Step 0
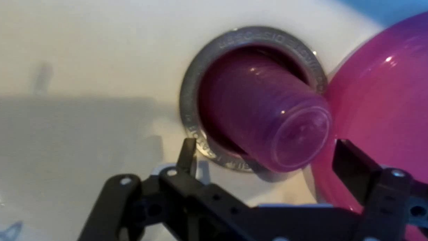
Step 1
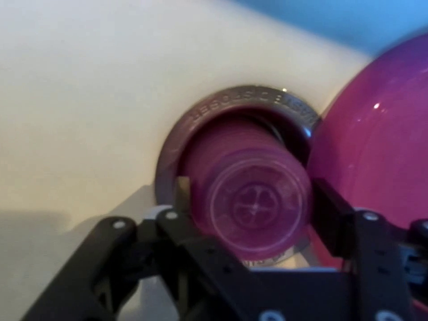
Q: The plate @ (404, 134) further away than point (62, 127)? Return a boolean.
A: True
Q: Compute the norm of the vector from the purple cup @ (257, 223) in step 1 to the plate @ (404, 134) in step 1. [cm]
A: Roughly 11.1 cm.
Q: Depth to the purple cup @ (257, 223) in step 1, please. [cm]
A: Maybe 15.4 cm.
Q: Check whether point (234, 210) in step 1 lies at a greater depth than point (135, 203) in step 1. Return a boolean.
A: False
